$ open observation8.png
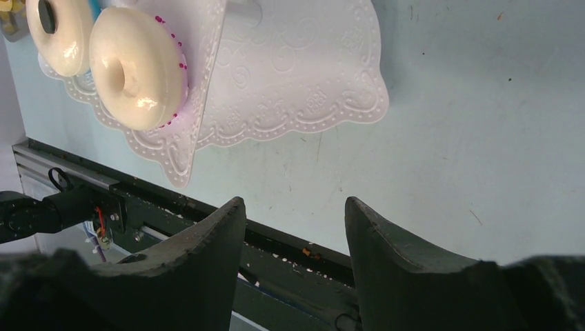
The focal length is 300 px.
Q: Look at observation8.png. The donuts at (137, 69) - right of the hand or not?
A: no
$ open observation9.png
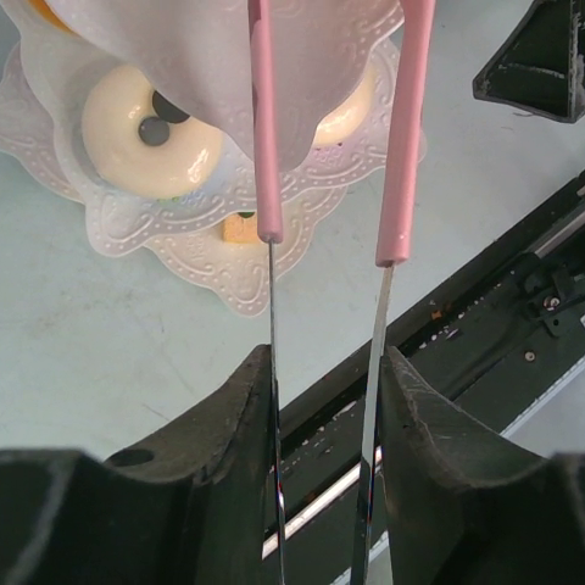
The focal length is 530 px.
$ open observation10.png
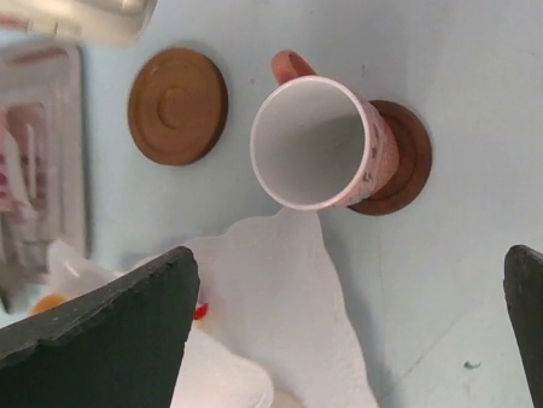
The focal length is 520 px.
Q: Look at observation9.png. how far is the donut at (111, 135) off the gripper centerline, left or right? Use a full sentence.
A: Centering the tool tip on the donut at (111, 135) calls for a sideways translation of 10.9 cm left.
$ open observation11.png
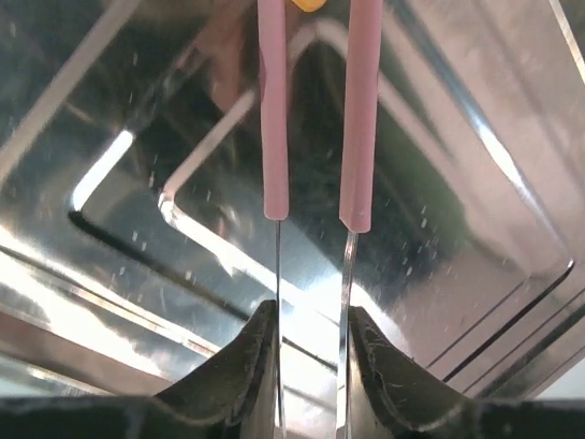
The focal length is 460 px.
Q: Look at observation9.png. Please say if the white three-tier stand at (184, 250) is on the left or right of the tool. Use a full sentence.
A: Relative to the end effector, the white three-tier stand at (184, 250) falls on the left.
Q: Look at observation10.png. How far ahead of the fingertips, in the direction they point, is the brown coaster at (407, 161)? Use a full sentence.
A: Moving straight along its axis, the tool tip reaches the level of the brown coaster at (407, 161) after 18.9 cm.
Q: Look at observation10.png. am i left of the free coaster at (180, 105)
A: no
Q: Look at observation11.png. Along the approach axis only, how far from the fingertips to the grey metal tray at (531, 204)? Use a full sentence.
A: Along the gripper's pointing direction, the grey metal tray at (531, 204) lies ahead of the fingertips by 8.2 cm.
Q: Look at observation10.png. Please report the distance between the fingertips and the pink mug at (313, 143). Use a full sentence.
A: The distance from the fingertips to the pink mug at (313, 143) is 23.0 cm.
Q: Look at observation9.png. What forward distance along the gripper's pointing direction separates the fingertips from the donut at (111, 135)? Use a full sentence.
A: The forward distance from the fingertips along the gripper's pointing direction to the donut at (111, 135) is 14.4 cm.
